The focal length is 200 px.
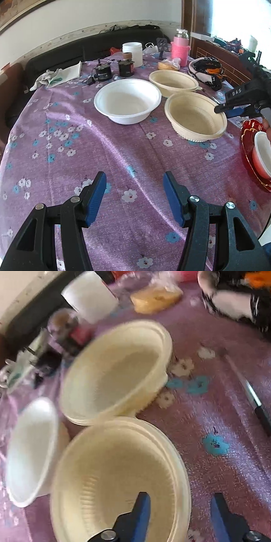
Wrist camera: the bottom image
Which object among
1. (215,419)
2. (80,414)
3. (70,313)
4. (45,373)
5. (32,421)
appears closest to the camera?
(215,419)

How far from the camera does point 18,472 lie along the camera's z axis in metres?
0.270

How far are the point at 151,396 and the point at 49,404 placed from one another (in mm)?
139

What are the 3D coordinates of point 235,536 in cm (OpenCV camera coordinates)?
(4.1, 5.5, 6.2)

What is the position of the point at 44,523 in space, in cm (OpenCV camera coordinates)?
(-14.7, 16.1, 23.7)

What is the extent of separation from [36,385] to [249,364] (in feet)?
1.426

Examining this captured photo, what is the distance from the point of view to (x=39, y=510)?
25.3 centimetres

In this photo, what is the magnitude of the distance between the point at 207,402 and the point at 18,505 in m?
0.268

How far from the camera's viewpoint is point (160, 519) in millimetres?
158

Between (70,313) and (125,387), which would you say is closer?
(125,387)

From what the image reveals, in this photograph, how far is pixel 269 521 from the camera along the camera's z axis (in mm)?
106

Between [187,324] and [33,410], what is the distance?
0.838 feet

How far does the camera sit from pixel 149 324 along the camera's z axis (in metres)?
0.224

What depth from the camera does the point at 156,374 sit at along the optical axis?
174 mm

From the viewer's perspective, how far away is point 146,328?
0.227 meters

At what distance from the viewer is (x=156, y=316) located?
0.302 metres

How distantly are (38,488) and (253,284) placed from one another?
0.348 m

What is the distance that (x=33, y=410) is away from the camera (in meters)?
0.281

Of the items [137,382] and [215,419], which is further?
[137,382]

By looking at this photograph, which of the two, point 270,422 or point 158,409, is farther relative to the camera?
point 158,409

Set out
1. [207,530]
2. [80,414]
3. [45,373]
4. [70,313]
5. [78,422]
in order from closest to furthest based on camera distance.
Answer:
1. [207,530]
2. [78,422]
3. [80,414]
4. [70,313]
5. [45,373]

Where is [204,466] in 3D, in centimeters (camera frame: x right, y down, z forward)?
(5.9, 5.1, 15.7)

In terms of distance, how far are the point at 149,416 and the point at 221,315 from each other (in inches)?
6.60
